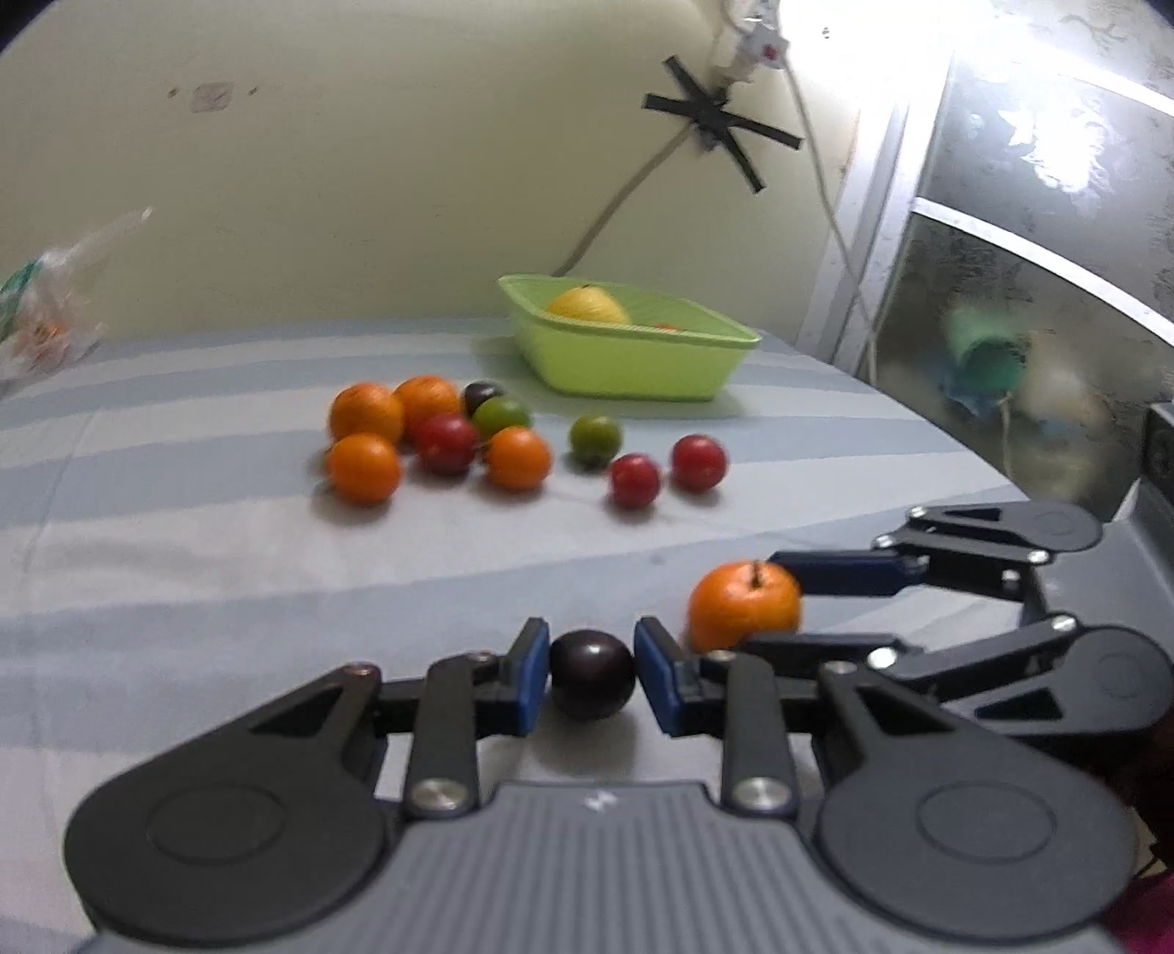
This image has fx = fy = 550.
- Of the striped cloth and the lemon at pixel [585, 303], which lies nearer to the camera?
A. the striped cloth
B. the lemon
- A
- Exceeds 0.6 inches in width: the green tomato at pixel [596, 439]?
A. Yes
B. No
- A
- Could you estimate how far the small orange fruit at pixel [360, 465] is from the camera?
A. 5.1 inches
B. 8.2 inches
- B
